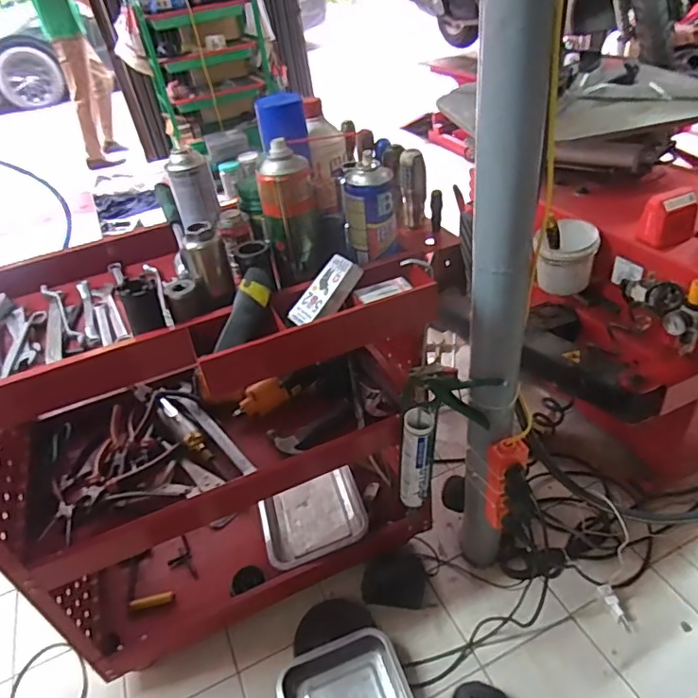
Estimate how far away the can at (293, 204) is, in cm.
67.0
